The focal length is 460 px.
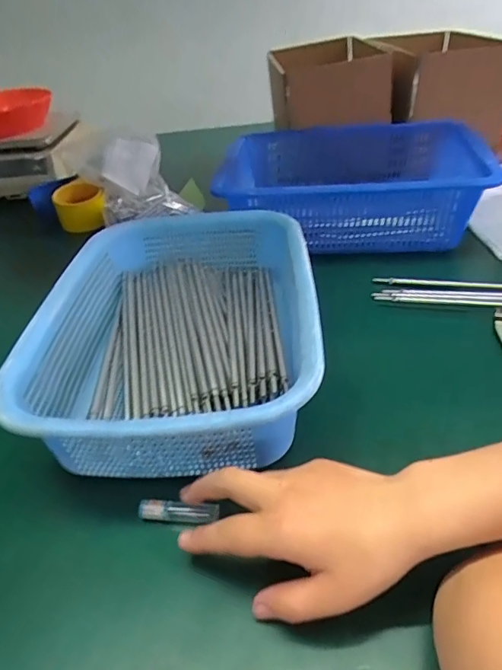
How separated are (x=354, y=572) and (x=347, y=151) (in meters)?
0.70

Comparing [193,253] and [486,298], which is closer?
[486,298]

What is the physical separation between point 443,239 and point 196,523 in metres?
0.46

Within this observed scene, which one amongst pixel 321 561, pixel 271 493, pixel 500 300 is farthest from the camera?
pixel 500 300

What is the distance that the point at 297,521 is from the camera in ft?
0.86

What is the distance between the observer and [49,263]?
2.848ft

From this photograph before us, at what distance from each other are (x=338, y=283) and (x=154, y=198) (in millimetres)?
329

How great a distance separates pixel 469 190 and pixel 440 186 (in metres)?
0.04

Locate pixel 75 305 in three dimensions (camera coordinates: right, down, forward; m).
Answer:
(-0.172, -0.029, 0.454)

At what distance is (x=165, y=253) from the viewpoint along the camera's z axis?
0.57 metres

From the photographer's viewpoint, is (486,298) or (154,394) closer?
(154,394)

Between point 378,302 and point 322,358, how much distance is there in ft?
0.75

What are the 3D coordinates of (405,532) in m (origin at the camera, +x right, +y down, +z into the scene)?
(0.082, 0.105, 0.247)

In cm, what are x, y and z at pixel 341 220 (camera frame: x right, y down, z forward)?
(11.7, -14.7, 59.5)

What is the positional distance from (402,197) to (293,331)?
0.25 m

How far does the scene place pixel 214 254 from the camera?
0.57 metres

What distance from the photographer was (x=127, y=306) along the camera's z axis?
506 mm

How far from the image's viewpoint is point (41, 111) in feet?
2.77

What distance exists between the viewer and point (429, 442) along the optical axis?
56.1 centimetres

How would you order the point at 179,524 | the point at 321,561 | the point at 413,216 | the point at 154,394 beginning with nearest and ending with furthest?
the point at 321,561, the point at 179,524, the point at 154,394, the point at 413,216

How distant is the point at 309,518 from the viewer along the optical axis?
26.1 centimetres

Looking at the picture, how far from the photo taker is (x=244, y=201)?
554mm
